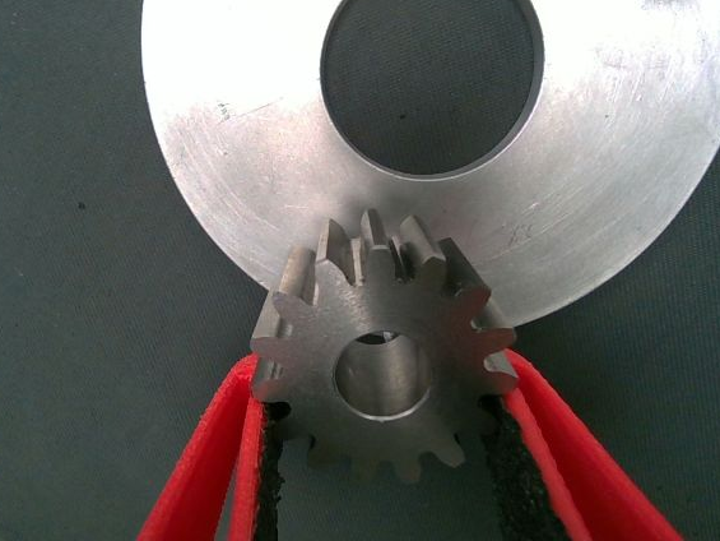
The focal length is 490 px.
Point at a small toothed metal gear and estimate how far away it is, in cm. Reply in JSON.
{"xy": [377, 348], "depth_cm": 9.2}
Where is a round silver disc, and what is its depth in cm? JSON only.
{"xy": [616, 135], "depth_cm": 11.7}
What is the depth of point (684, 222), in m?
0.13
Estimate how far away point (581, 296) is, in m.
0.13
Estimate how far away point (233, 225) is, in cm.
13.2
